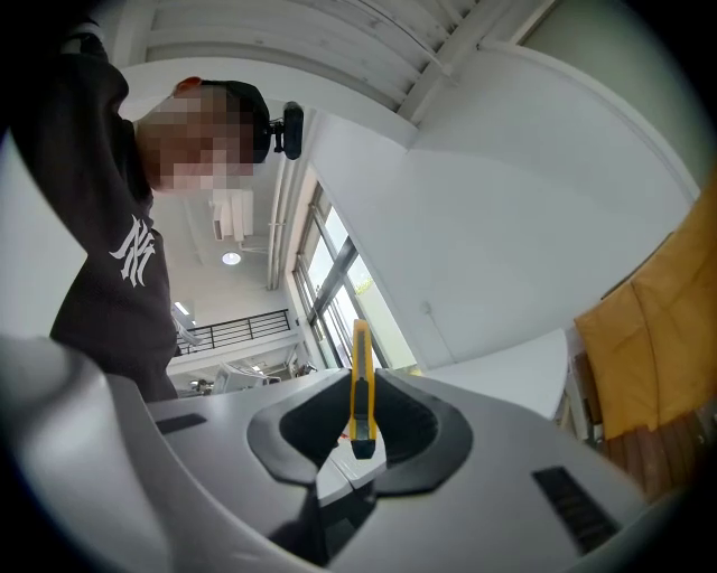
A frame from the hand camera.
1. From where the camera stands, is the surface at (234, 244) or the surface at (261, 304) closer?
The surface at (234, 244), by the look of it.
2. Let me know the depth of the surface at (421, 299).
Around 4.6 ft.
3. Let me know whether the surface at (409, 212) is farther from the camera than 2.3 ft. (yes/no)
Yes
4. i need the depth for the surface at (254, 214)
11.5 ft from the camera.
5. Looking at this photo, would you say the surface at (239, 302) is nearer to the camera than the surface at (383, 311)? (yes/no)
No
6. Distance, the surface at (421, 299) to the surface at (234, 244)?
Just about 16.6 ft.
